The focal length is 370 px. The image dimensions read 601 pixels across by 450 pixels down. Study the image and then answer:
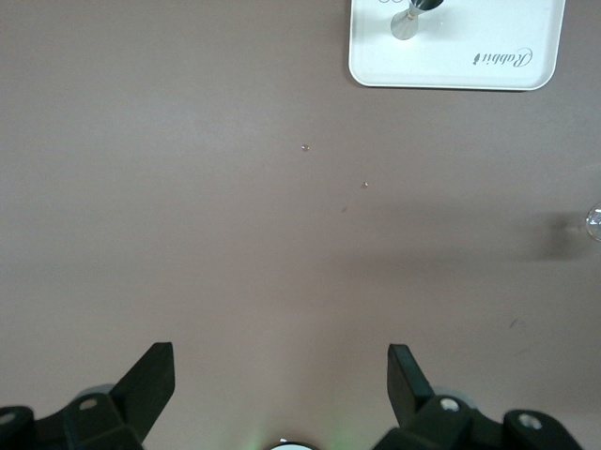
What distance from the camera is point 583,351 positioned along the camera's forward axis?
633mm

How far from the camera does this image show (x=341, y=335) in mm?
639

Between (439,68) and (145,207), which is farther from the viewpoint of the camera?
(145,207)

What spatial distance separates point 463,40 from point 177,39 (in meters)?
0.436

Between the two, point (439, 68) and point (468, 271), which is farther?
point (468, 271)

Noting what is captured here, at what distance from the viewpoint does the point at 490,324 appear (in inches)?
24.76

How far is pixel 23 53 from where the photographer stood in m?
0.568

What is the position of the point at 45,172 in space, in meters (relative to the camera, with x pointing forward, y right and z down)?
(0.601, -0.430, -0.095)

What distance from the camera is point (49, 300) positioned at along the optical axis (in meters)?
0.642

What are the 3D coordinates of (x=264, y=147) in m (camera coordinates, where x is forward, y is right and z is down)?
(0.585, -0.063, -0.131)

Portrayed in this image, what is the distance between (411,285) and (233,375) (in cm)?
35.8

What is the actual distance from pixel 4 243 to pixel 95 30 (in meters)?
0.392

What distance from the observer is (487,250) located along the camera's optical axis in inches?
23.85

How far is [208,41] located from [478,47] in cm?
41.3

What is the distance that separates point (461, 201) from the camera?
1.942ft

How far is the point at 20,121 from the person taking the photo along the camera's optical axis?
587mm

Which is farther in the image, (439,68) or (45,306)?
(45,306)

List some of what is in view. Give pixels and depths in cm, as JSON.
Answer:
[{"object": "tray", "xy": [450, 71], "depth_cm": 55.4}]
